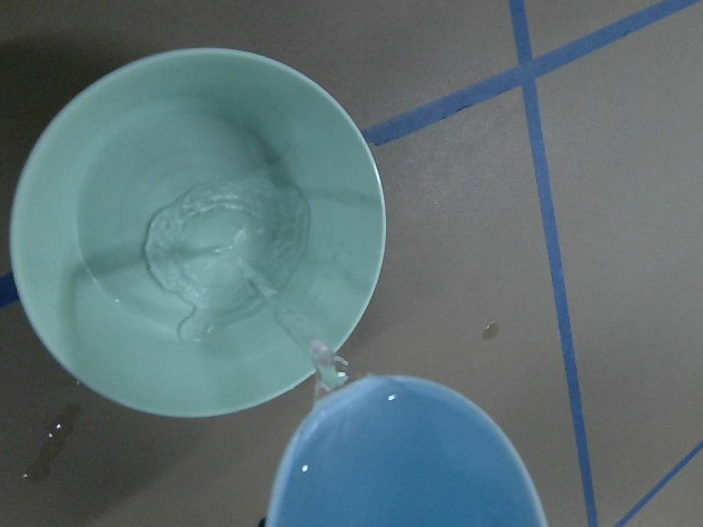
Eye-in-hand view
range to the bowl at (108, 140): 17.7 cm.
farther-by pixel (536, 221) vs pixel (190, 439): 7.4 cm.
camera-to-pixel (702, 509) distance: 50.5 cm.
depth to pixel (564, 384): 34.8 cm.
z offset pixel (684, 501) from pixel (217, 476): 24.3 cm.
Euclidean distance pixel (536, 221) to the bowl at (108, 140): 22.9 cm.
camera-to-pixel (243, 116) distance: 19.3 cm.
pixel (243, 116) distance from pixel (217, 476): 16.1 cm.
